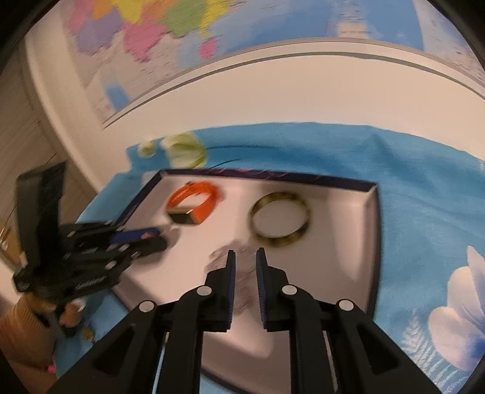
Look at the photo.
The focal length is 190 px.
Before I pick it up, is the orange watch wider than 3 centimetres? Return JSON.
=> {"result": true}
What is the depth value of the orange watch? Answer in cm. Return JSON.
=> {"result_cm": 19.8}
